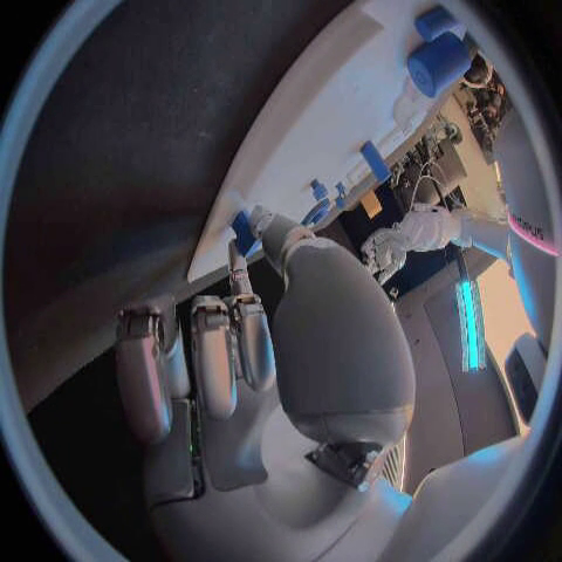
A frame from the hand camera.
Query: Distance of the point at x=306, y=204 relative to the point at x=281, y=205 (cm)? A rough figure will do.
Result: 8 cm
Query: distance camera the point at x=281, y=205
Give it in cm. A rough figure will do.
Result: 15 cm
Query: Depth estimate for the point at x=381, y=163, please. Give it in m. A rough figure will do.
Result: 0.12 m
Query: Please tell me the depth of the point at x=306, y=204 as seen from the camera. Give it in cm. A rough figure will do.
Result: 22 cm
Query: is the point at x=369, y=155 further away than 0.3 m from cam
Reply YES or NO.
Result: NO
